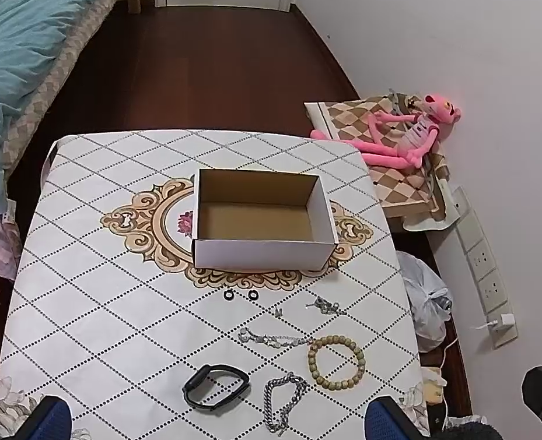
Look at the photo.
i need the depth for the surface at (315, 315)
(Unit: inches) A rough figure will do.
The surface at (315, 315) lies at roughly 18 in from the camera.
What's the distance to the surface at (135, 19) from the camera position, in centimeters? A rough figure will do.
Relative to the camera, the surface at (135, 19) sits at a depth of 198 cm.
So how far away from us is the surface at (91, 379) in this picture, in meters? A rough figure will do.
The depth of the surface at (91, 379) is 0.35 m.
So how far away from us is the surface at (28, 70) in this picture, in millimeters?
Measured from the camera, the surface at (28, 70) is 607 mm away.
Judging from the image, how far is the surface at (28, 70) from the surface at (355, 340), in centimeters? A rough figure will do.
The actual distance between the surface at (28, 70) and the surface at (355, 340) is close to 82 cm.
